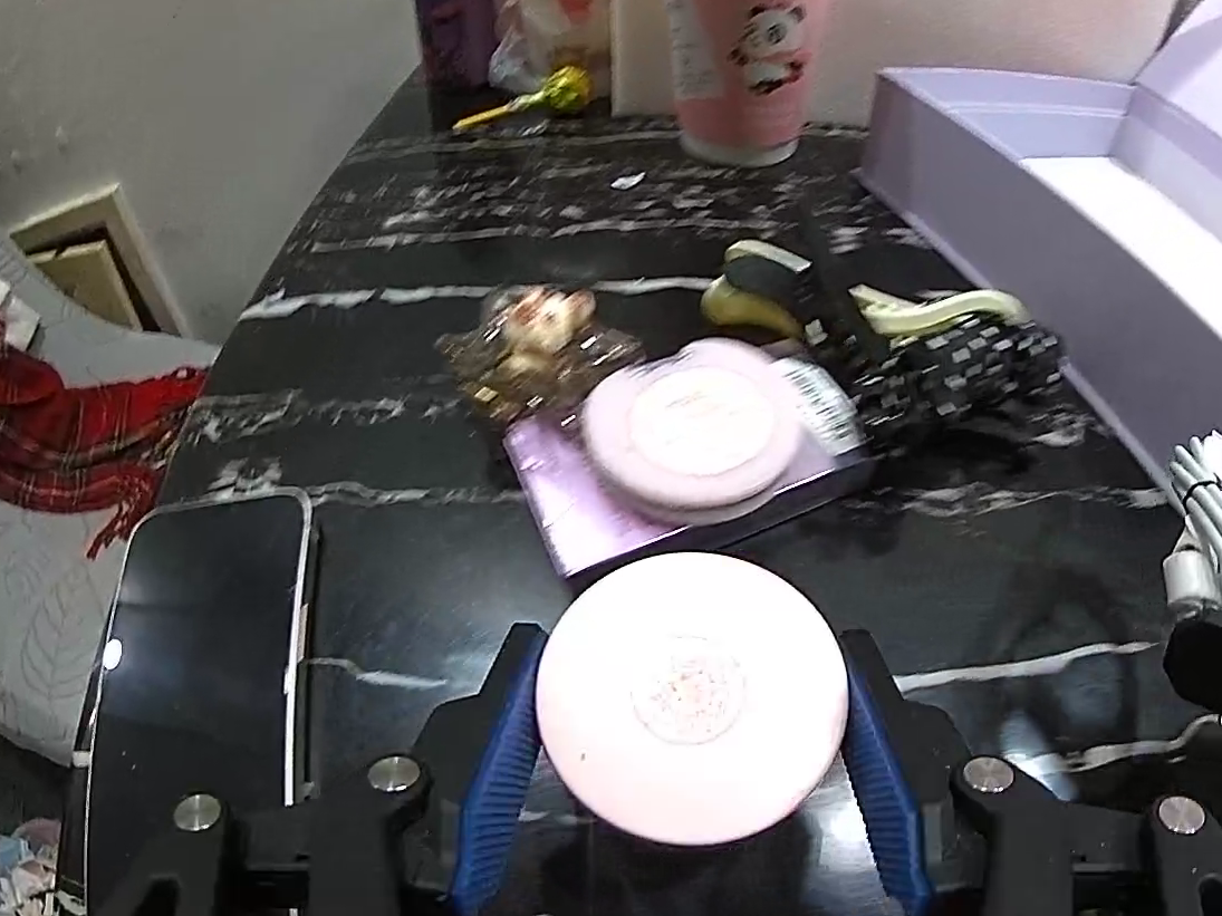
Question: Wiping the photo from its right edge toward its left edge, which gets reached sooner, the phone or the round pink disc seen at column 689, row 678?
Options: the phone | the round pink disc
Answer: the round pink disc

Question: If the gripper traveled in a straight line from the camera to each object, which trip would be shorter, the pink compact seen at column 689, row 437 or the round pink disc?
Options: the pink compact | the round pink disc
Answer: the round pink disc

Question: When painting this scene from back to front, would the pink compact be painted before the round pink disc?
Options: yes | no
Answer: yes

Question: After a top-bottom mirror of this image, would the phone sit in the right or left half?
Options: right | left
Answer: left

Question: If the image were displayed upside down on a monitor, which of the phone or the pink compact would a viewer see further down the screen?
Options: the phone | the pink compact
Answer: the pink compact

